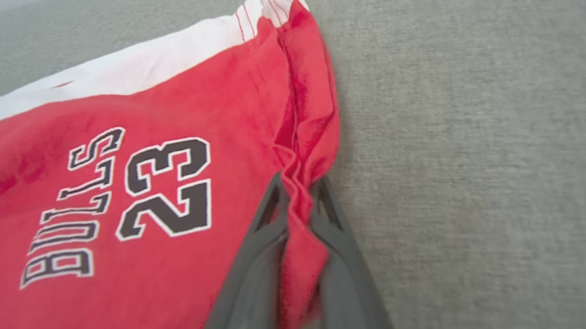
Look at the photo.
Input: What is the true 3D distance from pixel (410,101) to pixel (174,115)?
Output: 9.4 cm
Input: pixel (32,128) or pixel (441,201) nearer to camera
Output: pixel (441,201)
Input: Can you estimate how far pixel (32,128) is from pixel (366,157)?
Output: 13.7 cm
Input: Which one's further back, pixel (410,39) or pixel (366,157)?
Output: pixel (410,39)
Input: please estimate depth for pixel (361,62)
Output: 14.3 cm
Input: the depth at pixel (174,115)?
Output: 14.3 cm
